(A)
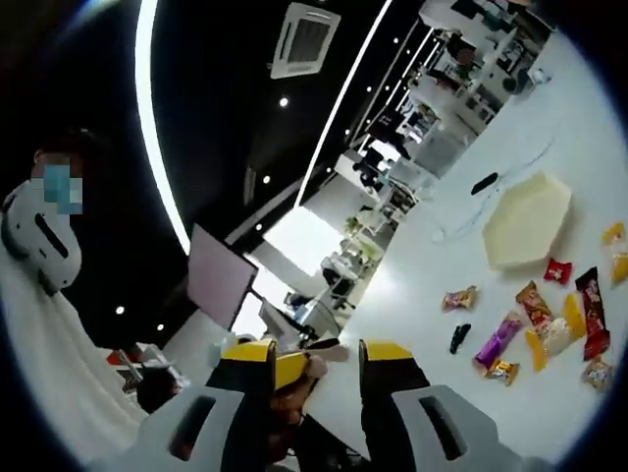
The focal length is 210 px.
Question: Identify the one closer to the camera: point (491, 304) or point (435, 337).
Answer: Point (491, 304)

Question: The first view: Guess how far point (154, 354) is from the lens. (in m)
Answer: 2.02 meters

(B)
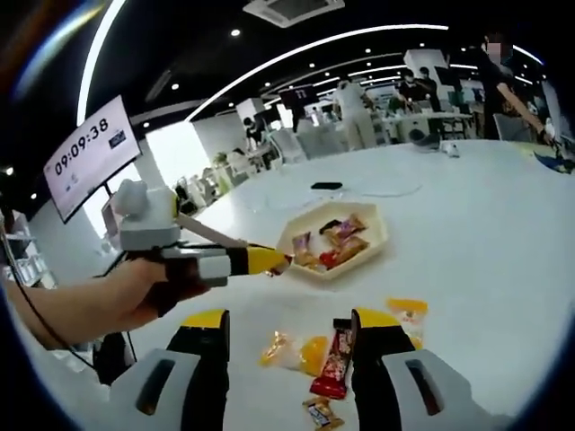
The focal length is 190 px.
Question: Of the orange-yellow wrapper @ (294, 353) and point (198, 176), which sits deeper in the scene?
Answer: Point (198, 176)

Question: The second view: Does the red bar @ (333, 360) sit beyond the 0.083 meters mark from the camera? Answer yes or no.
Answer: Yes

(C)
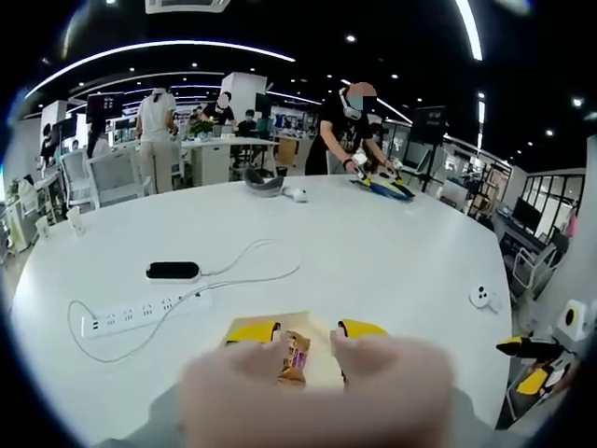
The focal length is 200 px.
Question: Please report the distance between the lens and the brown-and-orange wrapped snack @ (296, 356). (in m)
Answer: 0.22 meters

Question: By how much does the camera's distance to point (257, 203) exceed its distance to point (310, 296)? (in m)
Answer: 0.33 meters

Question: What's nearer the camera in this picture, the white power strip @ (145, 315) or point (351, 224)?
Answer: The white power strip @ (145, 315)

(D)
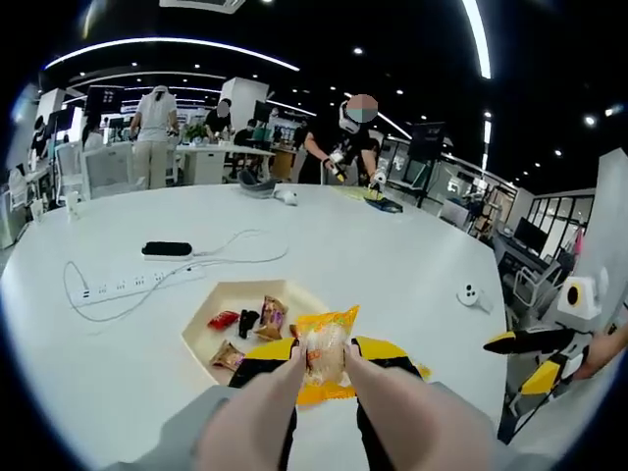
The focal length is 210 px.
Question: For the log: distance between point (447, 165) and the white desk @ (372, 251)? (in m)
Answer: 6.05 meters

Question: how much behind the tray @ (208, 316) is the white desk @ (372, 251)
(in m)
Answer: 0.36 meters

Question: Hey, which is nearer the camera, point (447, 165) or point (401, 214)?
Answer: Point (401, 214)

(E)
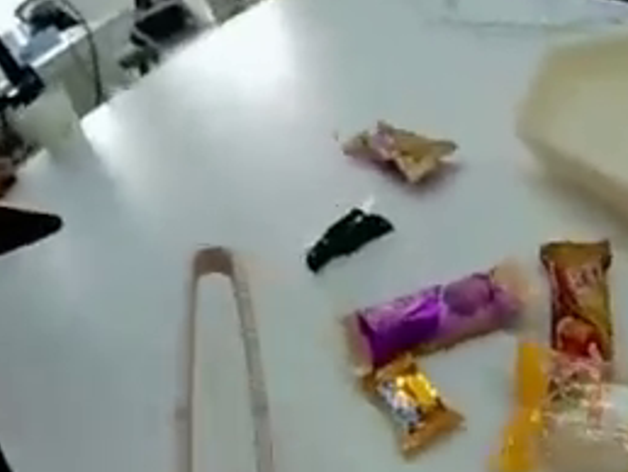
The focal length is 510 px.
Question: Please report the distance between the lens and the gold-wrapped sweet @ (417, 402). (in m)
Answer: 0.20 meters

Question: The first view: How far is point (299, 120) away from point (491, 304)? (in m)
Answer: 4.00 meters

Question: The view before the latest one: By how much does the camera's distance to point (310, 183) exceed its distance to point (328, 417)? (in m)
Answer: 1.27 meters

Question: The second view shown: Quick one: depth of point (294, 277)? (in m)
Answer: 0.31 meters

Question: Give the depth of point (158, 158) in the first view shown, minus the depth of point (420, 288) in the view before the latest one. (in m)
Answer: 0.78 meters

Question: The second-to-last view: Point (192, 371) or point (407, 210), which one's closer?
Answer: Point (192, 371)

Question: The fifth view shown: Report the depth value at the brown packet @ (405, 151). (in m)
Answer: 0.32 meters

